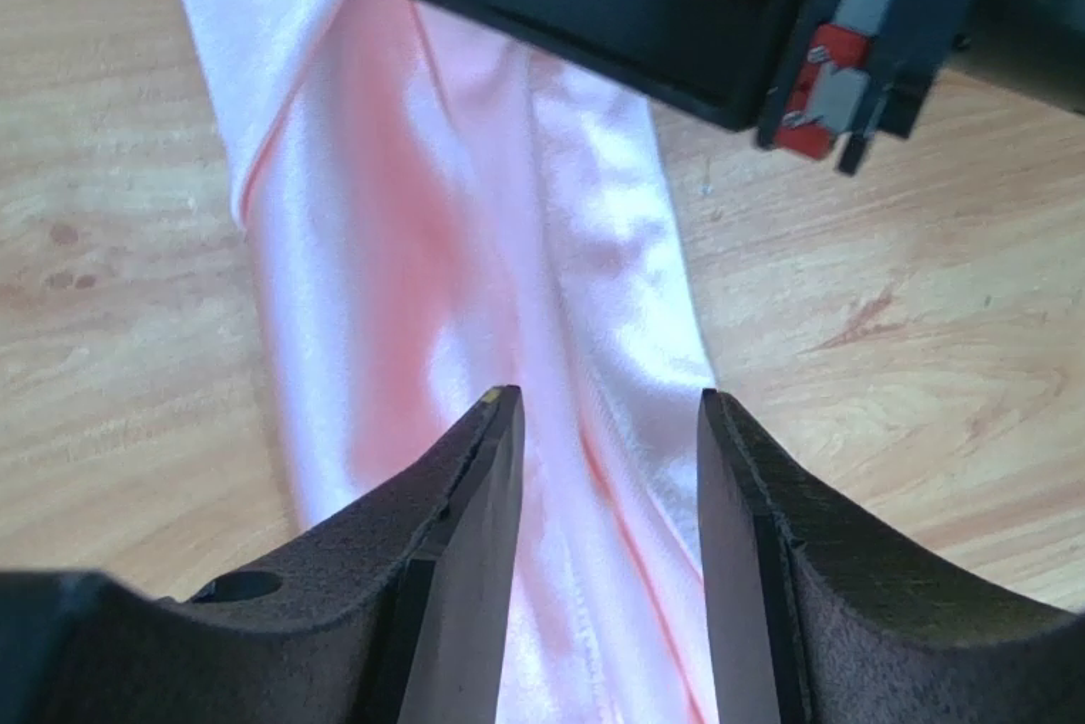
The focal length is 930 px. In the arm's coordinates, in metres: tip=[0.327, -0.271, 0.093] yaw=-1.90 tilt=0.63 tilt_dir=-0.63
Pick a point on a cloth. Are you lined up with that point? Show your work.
Cloth: at (452, 202)
Spot straight below the gripper: (543, 285)
Error right in the image ≈ -0.021 m
Error up in the image ≈ 0.021 m
Image right, in the arm's axes = (cos(yaw), sin(yaw)) = (cos(-1.90), sin(-1.90)) = (-0.323, -0.946)
Image up, in the arm's axes = (-sin(yaw), cos(yaw)) = (0.946, -0.323)
Move = error right × image right + error up × image up = -0.021 × (-0.323, -0.946) + 0.021 × (0.946, -0.323) = (0.027, 0.013) m
Goal = tip + move = (0.327, -0.271) + (0.027, 0.013) = (0.354, -0.258) m
Distance to move = √(0.027² + 0.013²) = 0.030 m
Lined up (within 0.02 m)? 0.030 ≥ 0.02, so no
